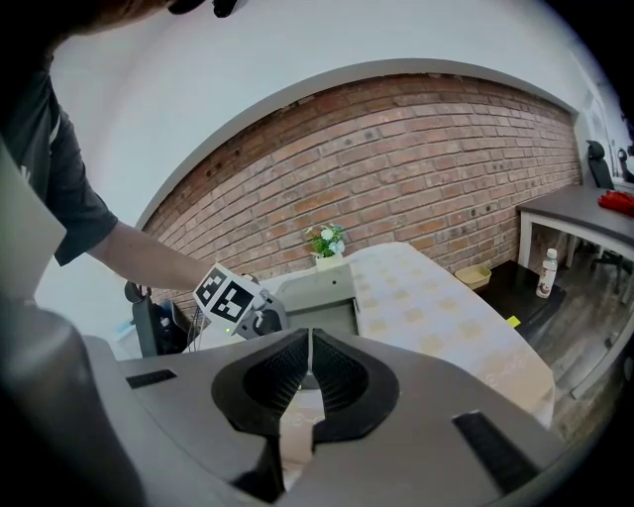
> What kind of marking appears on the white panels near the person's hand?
The white panels bear black-and-white square fiducial-style markers.
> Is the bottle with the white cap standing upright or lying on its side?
Standing upright
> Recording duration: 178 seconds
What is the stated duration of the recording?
The stated duration of the recording is 178 seconds.
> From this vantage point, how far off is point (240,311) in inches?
About 8.0 in
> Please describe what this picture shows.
A wide-angle view over a gripper's dark jaws shows a cloth-covered table with a grey container and a small potted plant, a person's arm reaching in from the left, and a brick wall behind.
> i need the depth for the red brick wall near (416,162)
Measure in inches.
About 18.3 in
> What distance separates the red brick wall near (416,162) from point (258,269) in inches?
About 33.7 in
